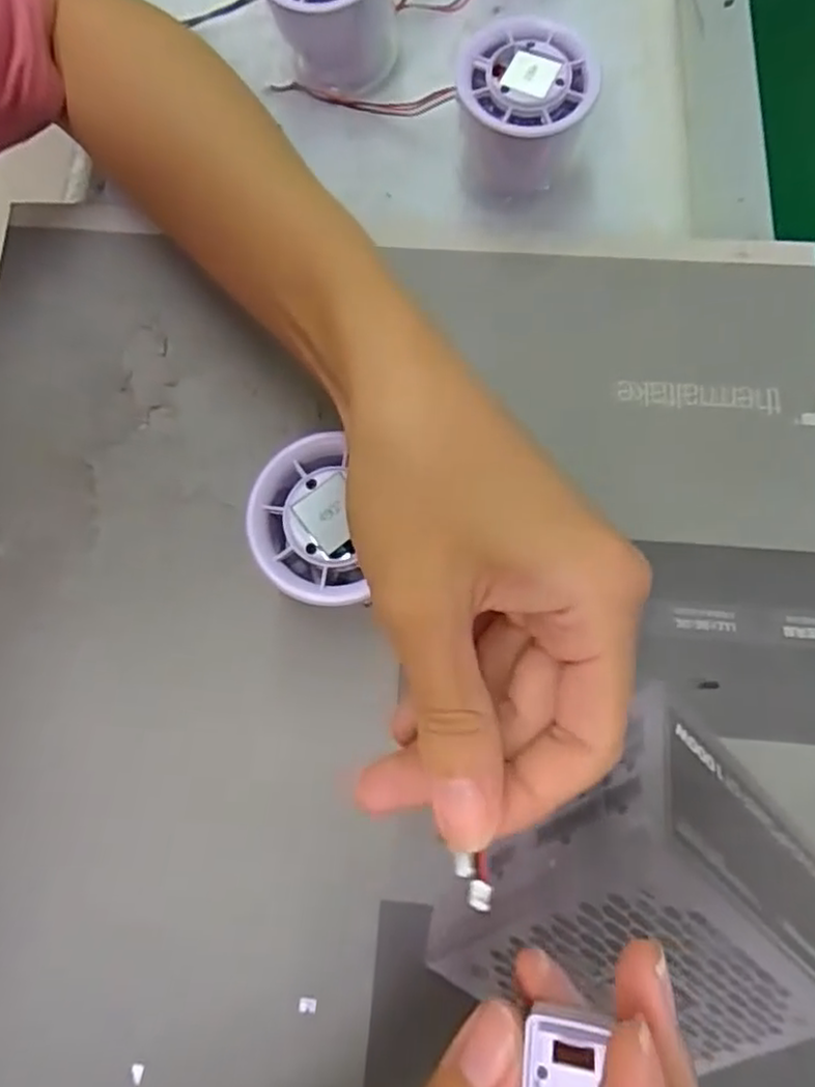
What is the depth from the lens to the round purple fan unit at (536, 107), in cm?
30.5
